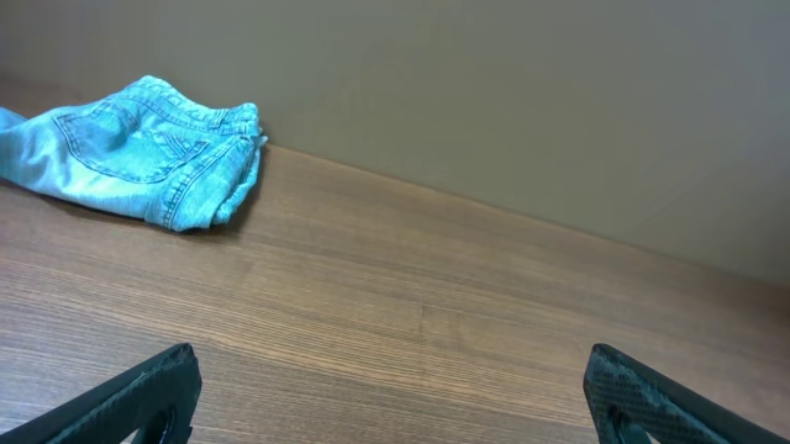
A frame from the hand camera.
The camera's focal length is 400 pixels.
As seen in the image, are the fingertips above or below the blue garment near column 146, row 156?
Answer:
Below.
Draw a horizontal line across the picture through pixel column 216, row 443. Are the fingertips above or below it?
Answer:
Above.
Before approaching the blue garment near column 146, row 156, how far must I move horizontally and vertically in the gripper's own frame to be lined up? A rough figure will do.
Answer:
Left 11 inches and down 2 inches.
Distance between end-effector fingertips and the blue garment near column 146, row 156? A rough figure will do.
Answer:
Approximately 17 inches.
